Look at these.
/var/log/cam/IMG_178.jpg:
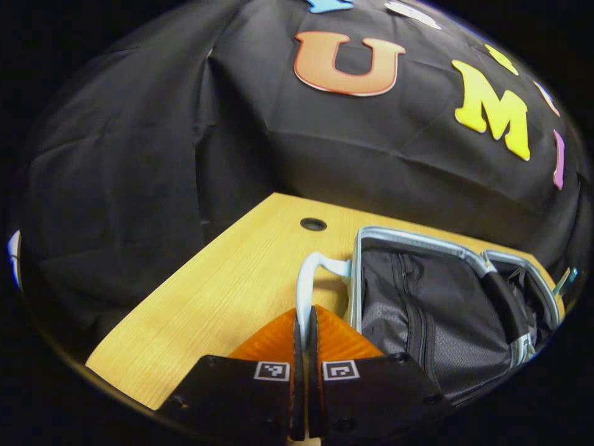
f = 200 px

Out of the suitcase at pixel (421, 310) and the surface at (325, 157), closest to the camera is the suitcase at pixel (421, 310).
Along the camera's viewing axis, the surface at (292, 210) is 43.9 cm out.
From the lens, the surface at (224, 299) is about 18.1 cm away.
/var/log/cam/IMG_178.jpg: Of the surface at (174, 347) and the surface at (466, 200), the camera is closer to the surface at (174, 347).
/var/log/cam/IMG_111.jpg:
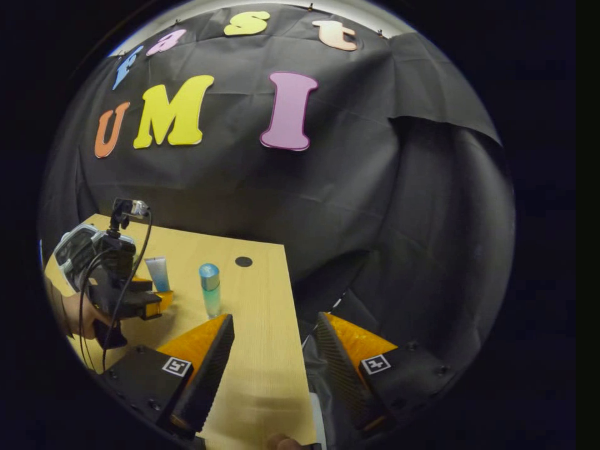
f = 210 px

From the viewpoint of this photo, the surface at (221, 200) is 64.7 cm away.
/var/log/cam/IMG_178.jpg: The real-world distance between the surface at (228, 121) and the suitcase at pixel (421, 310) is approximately 63.3 cm.
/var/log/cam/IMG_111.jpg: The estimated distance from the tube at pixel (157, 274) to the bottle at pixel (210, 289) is 12.1 cm.
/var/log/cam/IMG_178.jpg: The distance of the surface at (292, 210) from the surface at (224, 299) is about 29.2 cm.
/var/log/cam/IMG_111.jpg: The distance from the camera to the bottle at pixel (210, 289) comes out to 30.4 cm.
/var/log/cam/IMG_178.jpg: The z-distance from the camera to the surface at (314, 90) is 40.0 cm.
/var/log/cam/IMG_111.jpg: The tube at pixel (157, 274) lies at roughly 29.8 cm from the camera.
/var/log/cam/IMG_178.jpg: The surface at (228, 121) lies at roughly 48.0 cm from the camera.
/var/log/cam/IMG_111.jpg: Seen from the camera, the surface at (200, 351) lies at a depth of 7.7 cm.
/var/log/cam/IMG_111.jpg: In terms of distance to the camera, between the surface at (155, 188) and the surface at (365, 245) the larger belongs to the surface at (365, 245).
